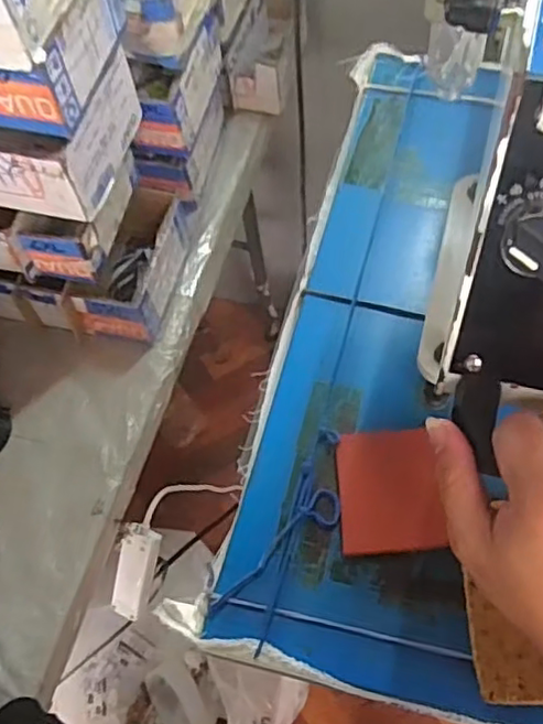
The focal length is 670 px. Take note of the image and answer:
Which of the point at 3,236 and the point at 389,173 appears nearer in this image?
the point at 389,173

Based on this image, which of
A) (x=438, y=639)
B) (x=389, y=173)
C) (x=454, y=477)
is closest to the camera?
(x=454, y=477)

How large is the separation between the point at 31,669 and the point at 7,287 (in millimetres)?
406

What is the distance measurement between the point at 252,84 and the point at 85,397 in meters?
0.470

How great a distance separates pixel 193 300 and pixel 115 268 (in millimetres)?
102

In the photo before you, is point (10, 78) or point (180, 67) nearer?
point (10, 78)

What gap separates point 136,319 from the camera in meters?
0.765

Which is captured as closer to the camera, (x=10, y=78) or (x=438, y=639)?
(x=438, y=639)

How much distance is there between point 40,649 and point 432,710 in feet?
1.313

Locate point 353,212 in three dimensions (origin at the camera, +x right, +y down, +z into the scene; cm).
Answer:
(7.7, -13.4, 63.1)

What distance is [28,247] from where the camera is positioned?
2.341 ft

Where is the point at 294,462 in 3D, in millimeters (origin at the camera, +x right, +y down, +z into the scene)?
(19, 78, 510)

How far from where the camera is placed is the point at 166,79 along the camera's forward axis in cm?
83.8

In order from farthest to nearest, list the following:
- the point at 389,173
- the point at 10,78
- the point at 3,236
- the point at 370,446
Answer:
1. the point at 3,236
2. the point at 389,173
3. the point at 10,78
4. the point at 370,446

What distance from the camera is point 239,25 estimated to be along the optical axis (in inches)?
36.84

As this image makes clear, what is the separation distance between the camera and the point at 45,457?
0.755 m

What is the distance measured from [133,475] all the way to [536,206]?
1.924ft

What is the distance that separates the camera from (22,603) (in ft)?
2.213

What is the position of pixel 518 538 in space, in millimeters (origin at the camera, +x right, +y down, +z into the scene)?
(105, 75, 272)

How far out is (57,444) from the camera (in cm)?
76.2

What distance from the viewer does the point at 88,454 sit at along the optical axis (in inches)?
29.26

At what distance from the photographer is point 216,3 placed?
0.850 metres

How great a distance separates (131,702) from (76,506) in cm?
44.8
